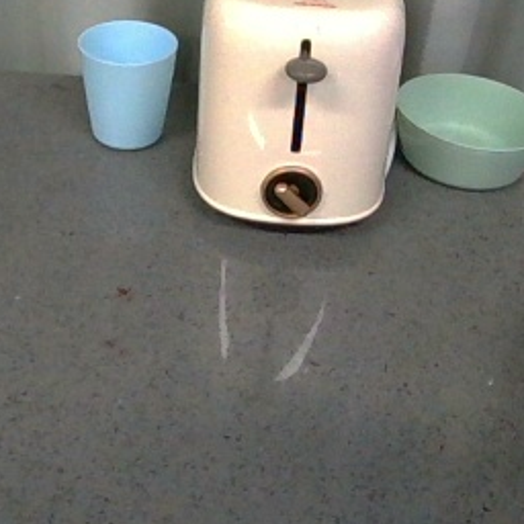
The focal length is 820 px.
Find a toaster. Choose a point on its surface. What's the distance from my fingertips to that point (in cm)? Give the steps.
Where the fingertips would meet: at (255, 319), depth ≈ 10.2 cm
Toaster: at (299, 64), depth ≈ 47.7 cm
Ahead = object depth - fingertip depth = 47.7 - 10.2 = 37.5 cm
Right of the fingertips ≈ 5.9 cm
Down from the fingertips ≈ -6.9 cm
Straight-line distance = √(ahead² + right² + down²) = √(37.5² + 5.9² + (-6.9)²) = 38.6 cm
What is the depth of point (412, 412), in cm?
44.2
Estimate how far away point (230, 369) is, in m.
0.464
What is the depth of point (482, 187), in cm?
62.7
